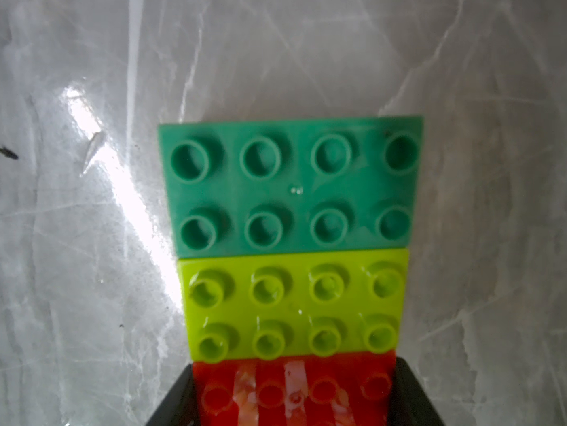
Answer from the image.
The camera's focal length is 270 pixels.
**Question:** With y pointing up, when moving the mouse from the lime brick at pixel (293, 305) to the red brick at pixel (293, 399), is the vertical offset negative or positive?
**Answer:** negative

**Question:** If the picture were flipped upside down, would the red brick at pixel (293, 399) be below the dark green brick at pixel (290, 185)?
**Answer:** no

